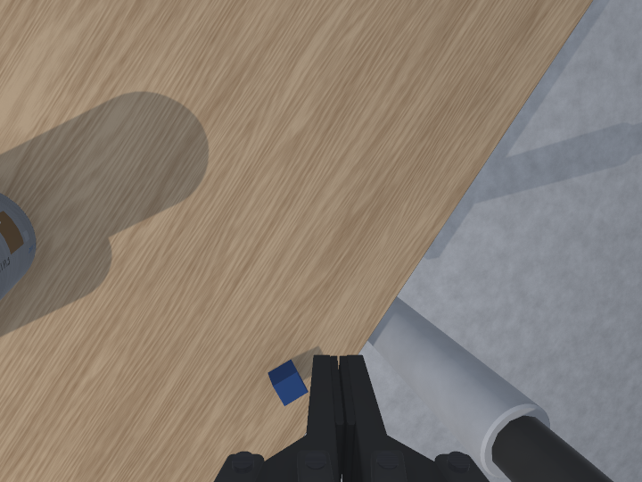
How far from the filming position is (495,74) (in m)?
0.379

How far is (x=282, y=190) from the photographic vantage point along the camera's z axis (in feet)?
1.136

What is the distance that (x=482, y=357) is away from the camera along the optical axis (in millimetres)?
1676

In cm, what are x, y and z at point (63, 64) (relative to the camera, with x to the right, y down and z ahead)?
(-16.2, -11.1, 28.2)

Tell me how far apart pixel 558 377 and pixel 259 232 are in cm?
188.9

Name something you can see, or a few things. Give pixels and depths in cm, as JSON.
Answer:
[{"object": "block", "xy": [287, 382], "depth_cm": 36.3}]

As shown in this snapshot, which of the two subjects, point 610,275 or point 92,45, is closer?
point 92,45

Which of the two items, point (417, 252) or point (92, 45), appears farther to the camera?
point (417, 252)

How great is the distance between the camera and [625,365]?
1.948m

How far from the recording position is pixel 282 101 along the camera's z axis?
33.0cm

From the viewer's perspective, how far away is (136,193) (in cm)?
31.4

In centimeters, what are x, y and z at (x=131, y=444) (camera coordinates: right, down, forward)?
(-15.2, 16.4, 35.9)

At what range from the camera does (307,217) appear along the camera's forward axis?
358mm

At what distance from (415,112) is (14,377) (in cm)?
36.2

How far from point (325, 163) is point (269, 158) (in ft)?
0.145

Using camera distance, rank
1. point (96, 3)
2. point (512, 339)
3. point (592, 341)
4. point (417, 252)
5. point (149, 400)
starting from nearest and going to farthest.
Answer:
1. point (96, 3)
2. point (149, 400)
3. point (417, 252)
4. point (512, 339)
5. point (592, 341)

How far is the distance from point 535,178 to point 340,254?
139.8cm

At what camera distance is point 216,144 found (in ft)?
1.058
